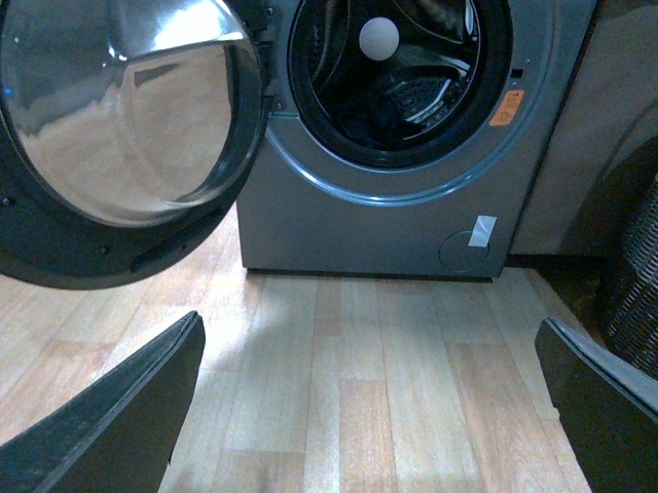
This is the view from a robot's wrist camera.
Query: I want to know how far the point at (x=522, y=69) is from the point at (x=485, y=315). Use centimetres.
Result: 51.6
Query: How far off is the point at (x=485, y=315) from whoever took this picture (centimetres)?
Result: 93.3
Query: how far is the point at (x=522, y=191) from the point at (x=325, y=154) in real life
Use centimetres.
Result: 42.7
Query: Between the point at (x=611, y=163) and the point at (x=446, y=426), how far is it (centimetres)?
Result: 66.5
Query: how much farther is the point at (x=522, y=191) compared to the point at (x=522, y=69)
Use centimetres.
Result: 15.9
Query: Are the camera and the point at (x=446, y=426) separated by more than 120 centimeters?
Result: no
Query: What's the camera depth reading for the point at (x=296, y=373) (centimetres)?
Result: 77.6
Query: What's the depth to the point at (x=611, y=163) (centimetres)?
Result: 88.1
